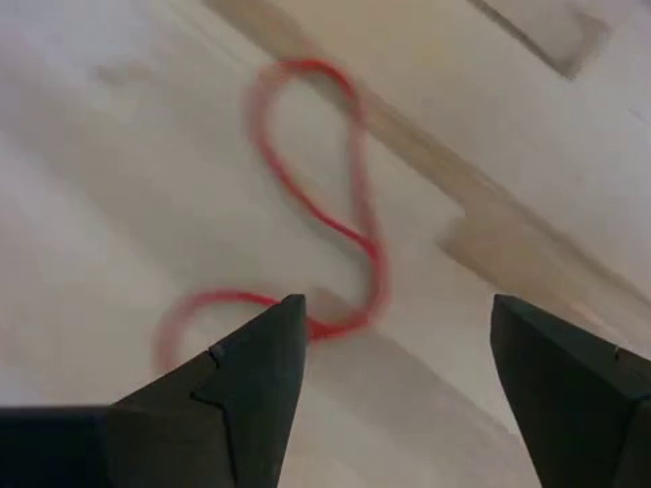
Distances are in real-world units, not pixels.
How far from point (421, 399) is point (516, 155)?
79 mm

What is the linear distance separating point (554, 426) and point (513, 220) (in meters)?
0.062

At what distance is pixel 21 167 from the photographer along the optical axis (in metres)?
0.152

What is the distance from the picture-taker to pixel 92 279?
153 millimetres

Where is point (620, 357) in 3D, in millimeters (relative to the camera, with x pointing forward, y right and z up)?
(68, 49, -19)

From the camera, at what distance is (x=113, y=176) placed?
0.145m

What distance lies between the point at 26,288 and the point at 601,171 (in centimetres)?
18.5

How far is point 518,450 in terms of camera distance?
132 millimetres

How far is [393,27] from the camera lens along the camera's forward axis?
0.121 m

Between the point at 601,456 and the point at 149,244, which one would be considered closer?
the point at 601,456

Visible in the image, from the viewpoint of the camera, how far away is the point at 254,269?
0.460ft

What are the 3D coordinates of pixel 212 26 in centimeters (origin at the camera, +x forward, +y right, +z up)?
(13.1, -3.3, 6.3)

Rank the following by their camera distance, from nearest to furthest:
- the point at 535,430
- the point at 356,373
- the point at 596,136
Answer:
the point at 535,430 → the point at 596,136 → the point at 356,373

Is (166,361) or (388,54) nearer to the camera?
(388,54)

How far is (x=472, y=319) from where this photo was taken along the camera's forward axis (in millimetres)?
128

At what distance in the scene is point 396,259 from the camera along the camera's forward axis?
0.428 ft

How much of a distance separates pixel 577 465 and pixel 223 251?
0.109 meters

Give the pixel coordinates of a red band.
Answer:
[320, 204]
